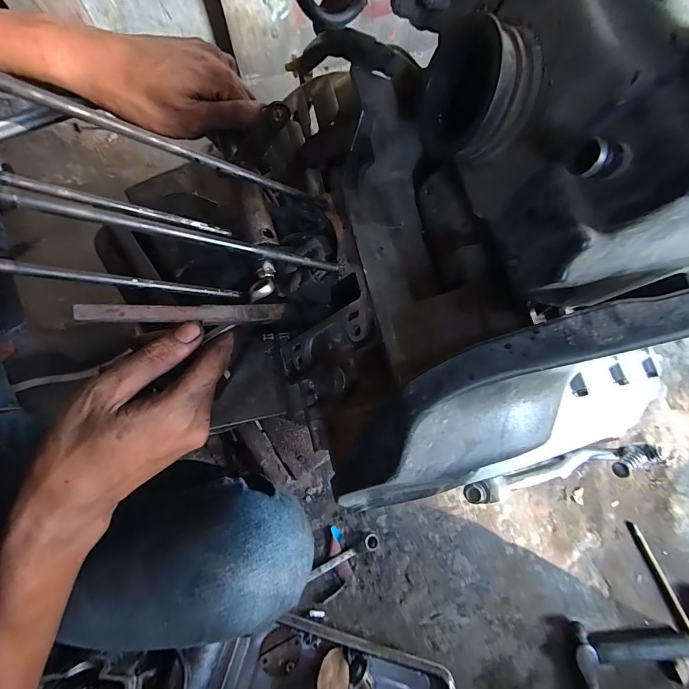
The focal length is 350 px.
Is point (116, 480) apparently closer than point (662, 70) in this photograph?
No

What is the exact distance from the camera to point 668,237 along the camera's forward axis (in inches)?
5.66

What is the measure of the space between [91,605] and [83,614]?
0.052 feet

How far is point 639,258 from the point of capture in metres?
0.149

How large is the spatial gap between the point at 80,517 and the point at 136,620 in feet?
0.323

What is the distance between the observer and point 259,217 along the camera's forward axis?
23.9cm

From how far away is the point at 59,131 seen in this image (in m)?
0.809

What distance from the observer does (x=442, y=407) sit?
16.0 cm

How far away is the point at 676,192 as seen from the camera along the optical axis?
0.123 metres

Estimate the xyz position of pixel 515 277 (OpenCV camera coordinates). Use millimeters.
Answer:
(83, -33, 172)

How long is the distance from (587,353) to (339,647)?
64.2cm

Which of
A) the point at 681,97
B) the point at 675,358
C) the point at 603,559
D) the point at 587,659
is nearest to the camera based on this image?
the point at 681,97

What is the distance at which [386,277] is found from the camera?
225 mm

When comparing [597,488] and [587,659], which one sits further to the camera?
[597,488]

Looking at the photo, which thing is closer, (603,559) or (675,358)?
(603,559)

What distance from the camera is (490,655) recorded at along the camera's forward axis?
0.575 meters

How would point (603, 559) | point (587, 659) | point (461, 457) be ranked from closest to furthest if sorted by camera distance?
point (461, 457)
point (587, 659)
point (603, 559)

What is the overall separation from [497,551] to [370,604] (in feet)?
0.789

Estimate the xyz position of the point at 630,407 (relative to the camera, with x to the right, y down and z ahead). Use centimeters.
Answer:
(27.6, 6.1, 34.2)

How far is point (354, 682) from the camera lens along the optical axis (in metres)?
0.529

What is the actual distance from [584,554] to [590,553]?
0.50 inches

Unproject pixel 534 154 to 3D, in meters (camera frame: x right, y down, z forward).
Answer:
(0.084, -0.084, 0.157)
